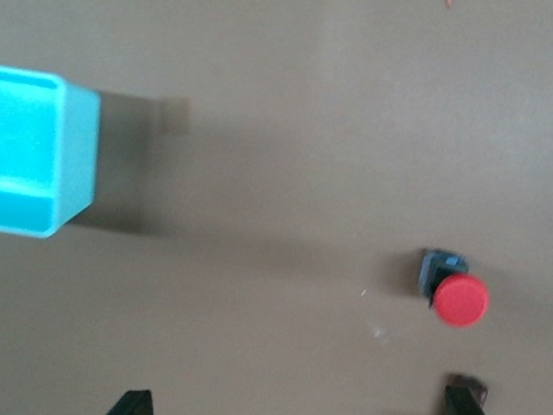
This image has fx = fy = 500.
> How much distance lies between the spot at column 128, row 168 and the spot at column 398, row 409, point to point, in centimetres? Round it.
Roughly 31 cm
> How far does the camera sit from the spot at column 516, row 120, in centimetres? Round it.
Roughly 38 cm
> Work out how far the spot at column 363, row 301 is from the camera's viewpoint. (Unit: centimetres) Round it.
Roughly 41 cm
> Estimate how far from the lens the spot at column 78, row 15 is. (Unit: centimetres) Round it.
Roughly 39 cm
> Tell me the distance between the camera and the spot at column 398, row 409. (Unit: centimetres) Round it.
Roughly 43 cm
